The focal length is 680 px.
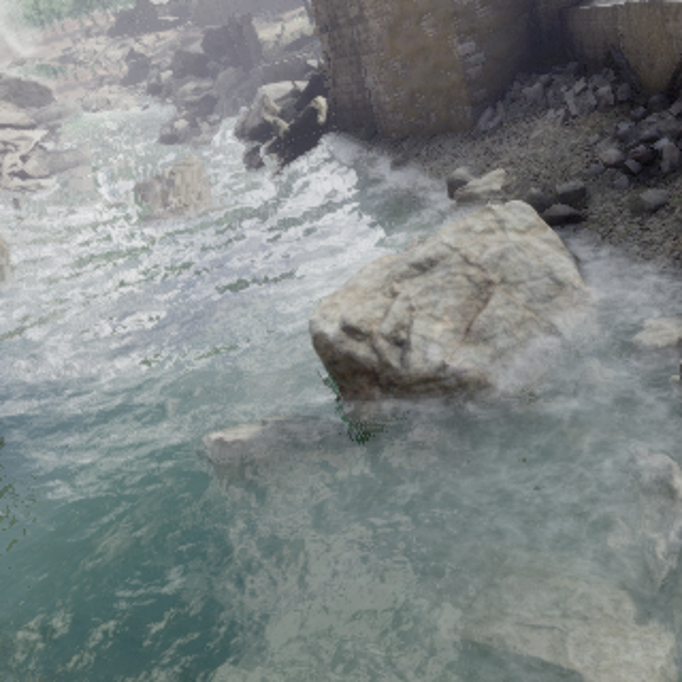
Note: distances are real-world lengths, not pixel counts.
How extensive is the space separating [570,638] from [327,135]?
30.9 m

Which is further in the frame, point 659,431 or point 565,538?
point 659,431

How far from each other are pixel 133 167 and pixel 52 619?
35475mm

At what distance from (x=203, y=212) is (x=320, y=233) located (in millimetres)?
9524

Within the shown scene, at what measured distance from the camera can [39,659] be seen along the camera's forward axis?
11.3 metres

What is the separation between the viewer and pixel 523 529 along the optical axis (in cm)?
1168

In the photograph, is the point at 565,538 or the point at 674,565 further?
the point at 565,538

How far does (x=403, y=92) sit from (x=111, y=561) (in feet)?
73.3

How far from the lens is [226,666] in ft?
35.1

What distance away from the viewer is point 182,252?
29.5 meters

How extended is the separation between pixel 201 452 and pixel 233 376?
15.5 ft

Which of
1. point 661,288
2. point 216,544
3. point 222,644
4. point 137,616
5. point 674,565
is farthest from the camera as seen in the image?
point 661,288

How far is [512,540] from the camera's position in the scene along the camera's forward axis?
1133cm

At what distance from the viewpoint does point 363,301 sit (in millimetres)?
13604

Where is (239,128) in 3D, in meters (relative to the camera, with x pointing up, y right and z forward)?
(12.66, -6.20, 40.92)

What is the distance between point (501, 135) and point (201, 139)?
34089 mm

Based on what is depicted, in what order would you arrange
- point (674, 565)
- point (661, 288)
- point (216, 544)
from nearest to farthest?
point (674, 565) < point (216, 544) < point (661, 288)

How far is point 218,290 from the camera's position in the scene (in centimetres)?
2537

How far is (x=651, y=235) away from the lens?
16.2 metres

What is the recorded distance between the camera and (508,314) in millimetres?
13959

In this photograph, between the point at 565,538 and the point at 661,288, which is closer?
the point at 565,538

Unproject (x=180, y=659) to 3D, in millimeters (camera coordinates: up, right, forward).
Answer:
(-5259, -2679, 10960)

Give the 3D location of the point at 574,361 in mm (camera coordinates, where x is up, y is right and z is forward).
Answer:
(-440, 4768, 14396)
